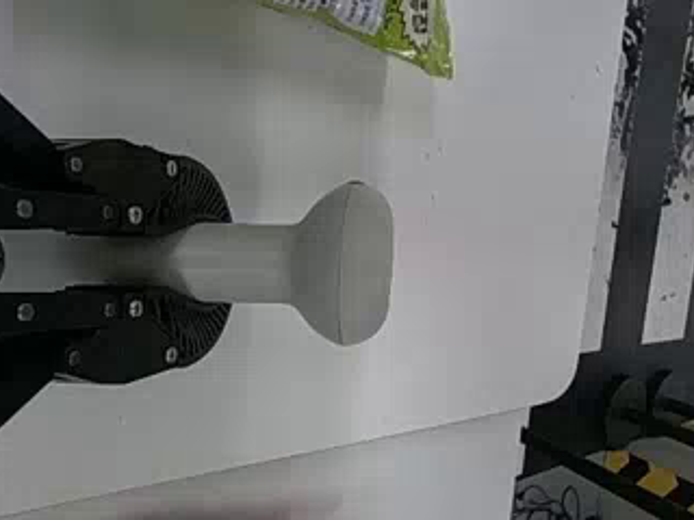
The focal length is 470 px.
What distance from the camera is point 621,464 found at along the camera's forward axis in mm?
1902

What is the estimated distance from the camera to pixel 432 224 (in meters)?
0.346

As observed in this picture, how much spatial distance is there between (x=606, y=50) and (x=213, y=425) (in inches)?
18.15

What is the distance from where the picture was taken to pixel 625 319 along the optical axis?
190.4cm

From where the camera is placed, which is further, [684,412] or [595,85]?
[684,412]

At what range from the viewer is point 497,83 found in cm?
36.1

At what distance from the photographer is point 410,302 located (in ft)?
1.133

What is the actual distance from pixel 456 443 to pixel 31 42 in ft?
1.407

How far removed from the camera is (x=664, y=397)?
2.110 metres

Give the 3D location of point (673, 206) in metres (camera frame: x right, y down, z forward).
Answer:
(1.444, -0.235, 1.985)

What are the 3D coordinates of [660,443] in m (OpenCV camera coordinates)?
(1.386, 0.813, 1.989)

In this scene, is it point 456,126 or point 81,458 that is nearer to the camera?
point 81,458

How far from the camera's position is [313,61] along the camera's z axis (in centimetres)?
28.5

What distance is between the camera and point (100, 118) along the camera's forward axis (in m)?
0.235

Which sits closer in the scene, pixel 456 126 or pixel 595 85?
pixel 456 126

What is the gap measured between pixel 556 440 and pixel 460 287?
1712 mm

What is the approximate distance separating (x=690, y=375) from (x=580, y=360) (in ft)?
3.394
